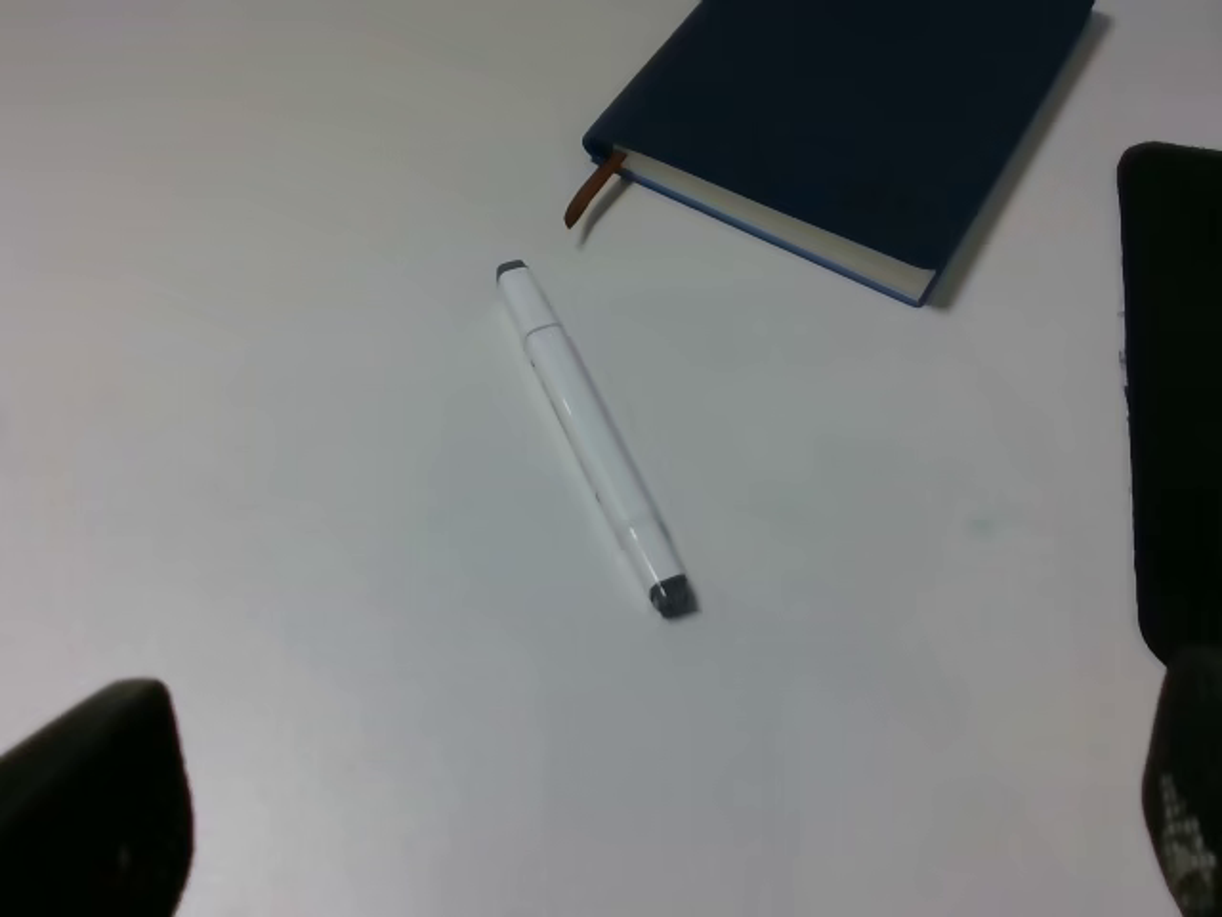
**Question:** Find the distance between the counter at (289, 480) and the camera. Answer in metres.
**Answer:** 0.407 metres.

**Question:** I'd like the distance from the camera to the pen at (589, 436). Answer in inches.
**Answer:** 16.3 inches.

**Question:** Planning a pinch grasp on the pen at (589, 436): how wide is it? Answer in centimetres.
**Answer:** 1.7 centimetres.

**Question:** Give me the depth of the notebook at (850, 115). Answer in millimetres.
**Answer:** 484 millimetres.

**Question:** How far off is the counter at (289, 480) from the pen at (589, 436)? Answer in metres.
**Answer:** 0.106 metres.

